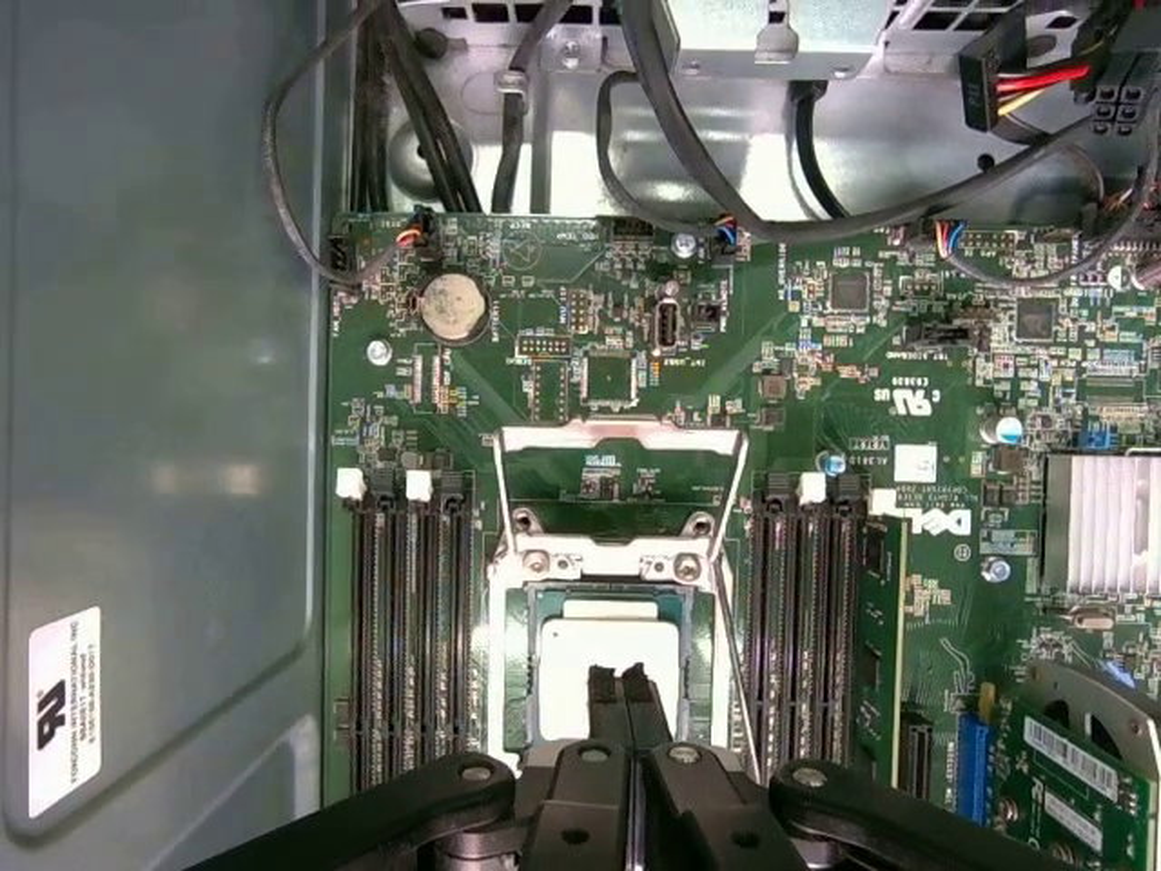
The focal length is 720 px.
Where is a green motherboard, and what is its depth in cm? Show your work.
Location: (897, 398)
Edge pixels: (326, 509), (1044, 537)
Span in pixels = √((1044 − 326)² + (537 − 509)²) = 719 px
Real span ≈ 23.0 cm
Depth = focal length × real span ÷ span in pixels = 720 × 23.0 ÷ 719 = 23.0 cm
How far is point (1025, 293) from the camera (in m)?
0.225
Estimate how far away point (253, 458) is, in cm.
18.6
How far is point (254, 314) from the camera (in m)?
0.186
